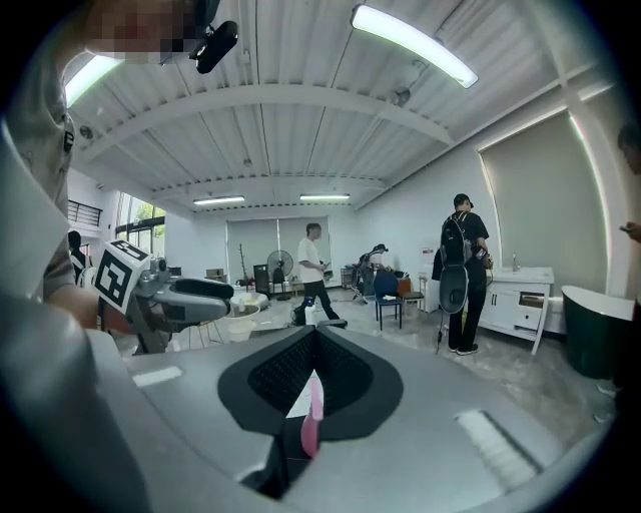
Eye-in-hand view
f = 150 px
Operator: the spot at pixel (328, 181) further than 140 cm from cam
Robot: yes
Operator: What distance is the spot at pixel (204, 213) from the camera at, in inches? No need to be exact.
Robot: 164 in
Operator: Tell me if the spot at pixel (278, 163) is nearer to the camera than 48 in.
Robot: no
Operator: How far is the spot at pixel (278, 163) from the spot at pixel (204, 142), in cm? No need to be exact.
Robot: 126 cm
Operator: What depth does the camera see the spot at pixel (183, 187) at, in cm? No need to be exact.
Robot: 243 cm
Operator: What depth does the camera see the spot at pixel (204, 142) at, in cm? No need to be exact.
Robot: 153 cm
